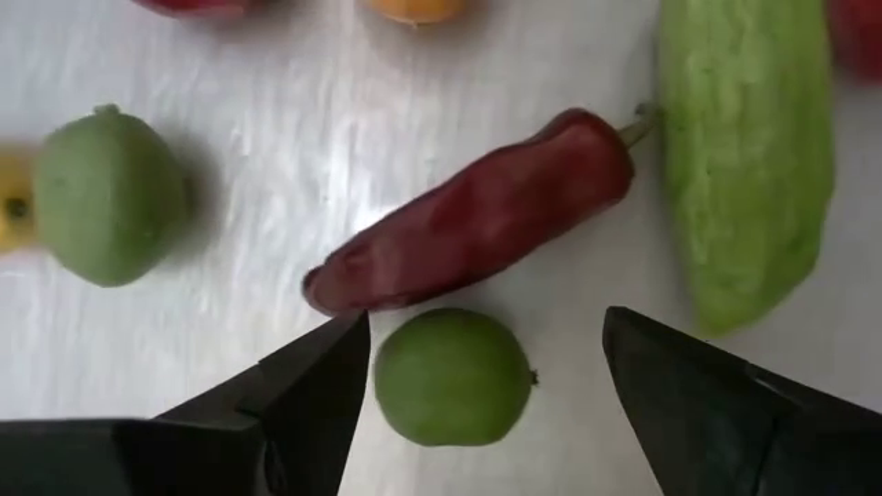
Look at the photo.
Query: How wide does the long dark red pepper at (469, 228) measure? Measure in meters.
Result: 0.035 meters.
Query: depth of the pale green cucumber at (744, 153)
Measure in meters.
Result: 0.127 meters.
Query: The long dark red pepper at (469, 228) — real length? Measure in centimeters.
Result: 11.6 centimeters.
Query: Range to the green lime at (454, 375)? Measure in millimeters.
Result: 139 millimeters.
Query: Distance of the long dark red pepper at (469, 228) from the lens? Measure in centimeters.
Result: 14.0 centimeters.
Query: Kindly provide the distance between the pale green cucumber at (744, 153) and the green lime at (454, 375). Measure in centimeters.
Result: 10.7 centimeters.
